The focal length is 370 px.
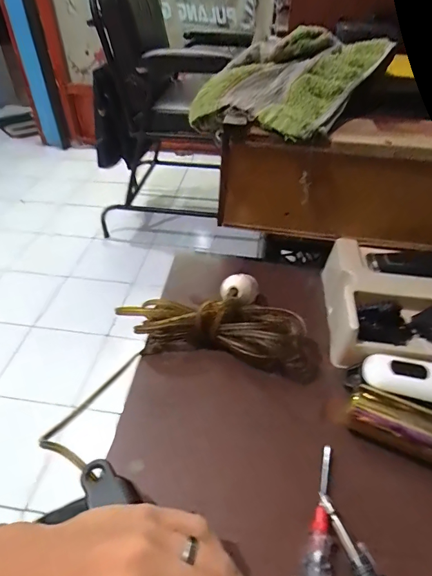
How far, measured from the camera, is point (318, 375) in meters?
0.35

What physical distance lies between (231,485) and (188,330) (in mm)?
137

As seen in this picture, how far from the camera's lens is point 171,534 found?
0.20 meters

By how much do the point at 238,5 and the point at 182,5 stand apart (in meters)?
0.35

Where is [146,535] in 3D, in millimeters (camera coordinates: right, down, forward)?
(-35, 124, 185)

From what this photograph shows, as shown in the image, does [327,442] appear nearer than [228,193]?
Yes

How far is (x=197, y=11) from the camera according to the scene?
229.3cm

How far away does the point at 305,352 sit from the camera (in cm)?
36.8

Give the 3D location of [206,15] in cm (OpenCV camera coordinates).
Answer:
(-6.1, -167.0, 226.5)

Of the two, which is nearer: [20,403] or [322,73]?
[322,73]

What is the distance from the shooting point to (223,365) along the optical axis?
356 mm

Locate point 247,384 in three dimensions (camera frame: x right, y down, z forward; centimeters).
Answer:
(3.0, 9.0, 34.6)

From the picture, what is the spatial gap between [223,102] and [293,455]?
0.35 metres

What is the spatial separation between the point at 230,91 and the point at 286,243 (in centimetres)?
33.4

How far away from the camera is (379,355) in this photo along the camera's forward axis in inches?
12.85

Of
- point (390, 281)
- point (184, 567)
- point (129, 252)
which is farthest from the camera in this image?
point (129, 252)

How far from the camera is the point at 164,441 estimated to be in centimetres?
30.2

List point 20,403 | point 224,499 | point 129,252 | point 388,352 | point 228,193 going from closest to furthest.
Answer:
point 224,499 → point 388,352 → point 228,193 → point 20,403 → point 129,252

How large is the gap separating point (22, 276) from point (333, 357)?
1764 millimetres

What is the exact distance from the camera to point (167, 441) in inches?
11.92

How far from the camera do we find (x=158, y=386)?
13.07 inches

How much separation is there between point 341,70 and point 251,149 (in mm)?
147
